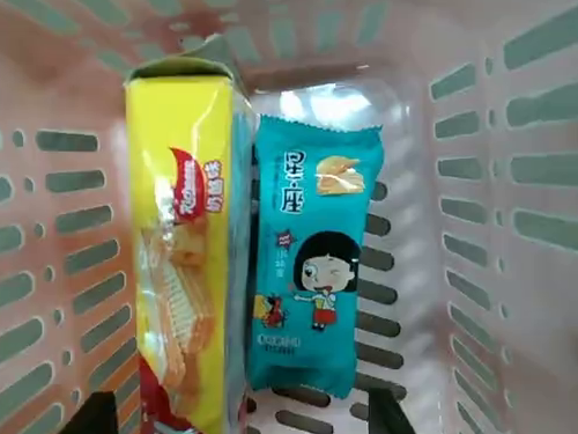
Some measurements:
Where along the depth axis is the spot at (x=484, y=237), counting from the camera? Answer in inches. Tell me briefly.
Maybe 6.6 in.
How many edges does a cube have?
Twelve edges
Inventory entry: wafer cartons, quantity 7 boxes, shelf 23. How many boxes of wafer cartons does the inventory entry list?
The entry lists 7 boxes.
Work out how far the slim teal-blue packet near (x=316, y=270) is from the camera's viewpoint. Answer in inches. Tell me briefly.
Maybe 7.7 in.
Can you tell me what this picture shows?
A yellow snack box and a teal packet with a cartoon girl on it lie side by side in a pale pink plastic basket with slotted sides.
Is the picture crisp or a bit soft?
It is a bit soft, with fine print that is hard to read.
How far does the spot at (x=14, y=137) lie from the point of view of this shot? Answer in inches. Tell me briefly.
The spot at (x=14, y=137) sits about 6.1 in away.
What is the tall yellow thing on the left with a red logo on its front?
It is a yellow snack box that appears to show wafers on its front.
